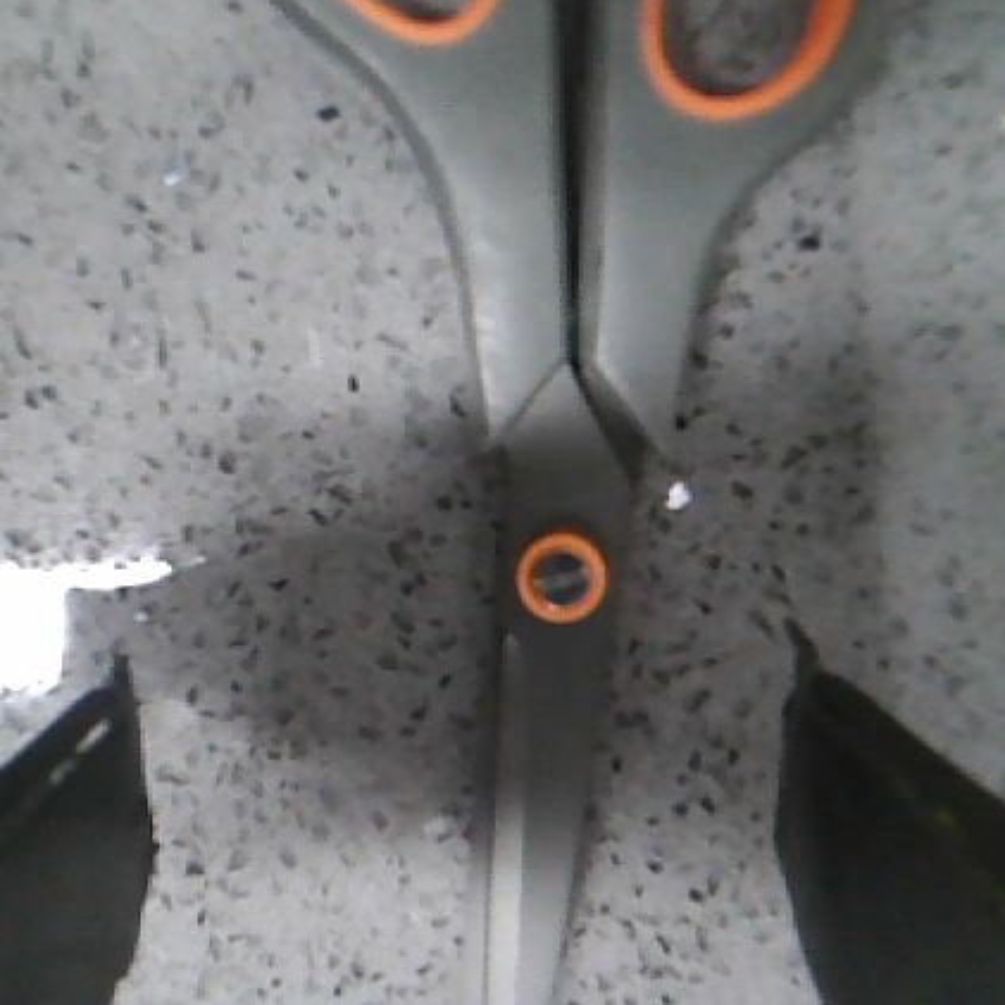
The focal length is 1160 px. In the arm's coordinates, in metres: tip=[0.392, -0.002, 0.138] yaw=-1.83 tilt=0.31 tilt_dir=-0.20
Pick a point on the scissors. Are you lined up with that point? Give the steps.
Scissors: at (591, 175)
Going straight down, the gripper lands at: (474, 698)
Offset right in the picture ≈ 0.016 m
Offset up in the picture ≈ 0.061 m
Picture right, in the arm's axes = (cos(yaw), sin(yaw)) = (cos(-1.83), sin(-1.83)) = (-0.256, -0.967)
Picture up, in the arm's axes = (-sin(yaw), cos(yaw)) = (0.967, -0.256)
Move = offset right × picture right + offset up × picture up = 0.016 × (-0.256, -0.967) + 0.061 × (0.967, -0.256) = (0.055, -0.031) m
Target = tip + move = (0.392, -0.002) + (0.055, -0.031) = (0.447, -0.033) m
Length of the move = √(0.055² + (-0.031)²) = 0.063 m
Lined up (within 0.02 m)? 0.063 ≥ 0.02, so no
